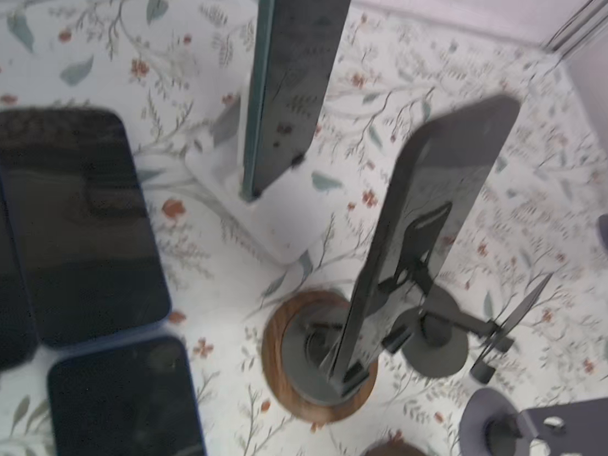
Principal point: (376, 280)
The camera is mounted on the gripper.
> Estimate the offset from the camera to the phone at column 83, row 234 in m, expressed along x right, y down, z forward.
[-0.163, -0.027, 0.230]
